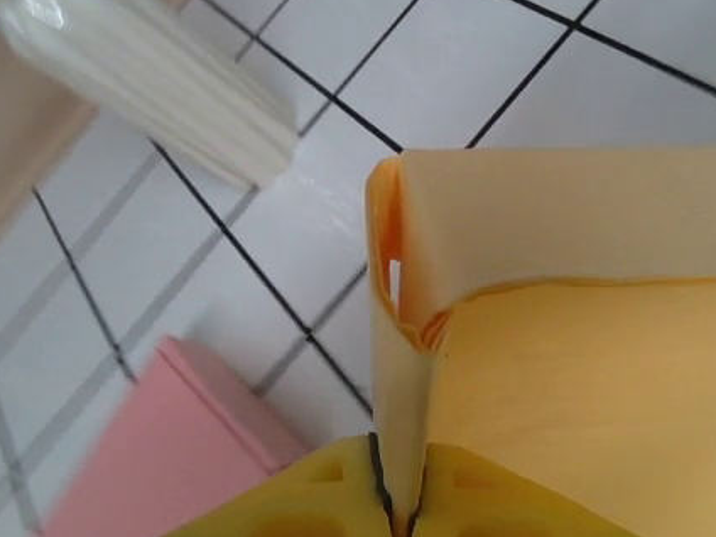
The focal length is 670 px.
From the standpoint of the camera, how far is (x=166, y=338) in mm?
327

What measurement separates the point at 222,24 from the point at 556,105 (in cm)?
27.2

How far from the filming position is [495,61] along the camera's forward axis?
1.084 ft

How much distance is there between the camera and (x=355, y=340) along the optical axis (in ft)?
1.051

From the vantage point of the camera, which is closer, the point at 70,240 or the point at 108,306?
the point at 108,306

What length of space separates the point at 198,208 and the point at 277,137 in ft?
0.253

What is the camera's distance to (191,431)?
0.299 m

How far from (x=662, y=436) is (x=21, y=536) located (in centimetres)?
39.2

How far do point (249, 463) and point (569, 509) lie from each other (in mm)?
221

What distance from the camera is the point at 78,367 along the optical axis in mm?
425

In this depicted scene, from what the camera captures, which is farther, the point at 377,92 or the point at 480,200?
the point at 377,92

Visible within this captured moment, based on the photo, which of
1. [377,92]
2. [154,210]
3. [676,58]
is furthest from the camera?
[154,210]

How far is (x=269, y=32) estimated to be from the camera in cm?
44.0

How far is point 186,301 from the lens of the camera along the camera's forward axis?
0.392 metres

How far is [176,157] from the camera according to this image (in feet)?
1.466

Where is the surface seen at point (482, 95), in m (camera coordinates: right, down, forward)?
(0.062, -0.087, 0.328)

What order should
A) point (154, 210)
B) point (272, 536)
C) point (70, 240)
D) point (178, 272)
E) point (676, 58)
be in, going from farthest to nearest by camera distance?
point (70, 240)
point (154, 210)
point (178, 272)
point (676, 58)
point (272, 536)

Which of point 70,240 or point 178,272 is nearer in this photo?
point 178,272

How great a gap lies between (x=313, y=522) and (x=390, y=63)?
33.1 cm

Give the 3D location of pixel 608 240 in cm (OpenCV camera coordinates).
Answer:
(2.9, -0.3, 7.4)

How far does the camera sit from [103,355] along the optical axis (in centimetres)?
41.6

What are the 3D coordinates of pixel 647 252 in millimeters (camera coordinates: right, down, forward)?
(32, -2, 72)

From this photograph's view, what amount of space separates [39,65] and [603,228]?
0.940 feet
